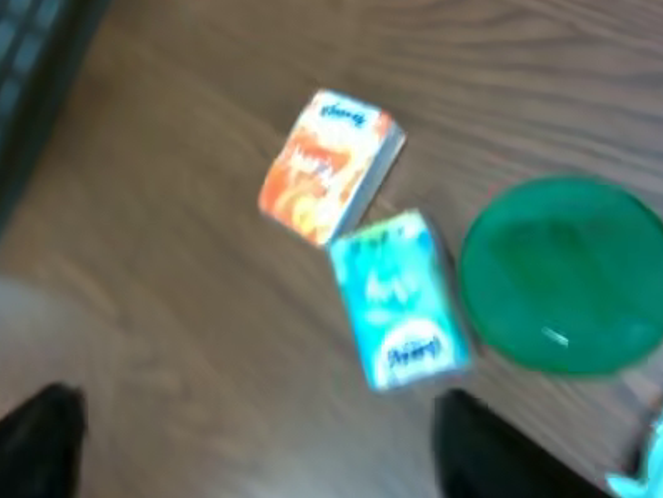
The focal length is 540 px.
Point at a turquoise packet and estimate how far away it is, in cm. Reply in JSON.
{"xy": [392, 267], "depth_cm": 25.5}
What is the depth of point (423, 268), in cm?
24.8
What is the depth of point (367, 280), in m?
0.26
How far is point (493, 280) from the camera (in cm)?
18.2
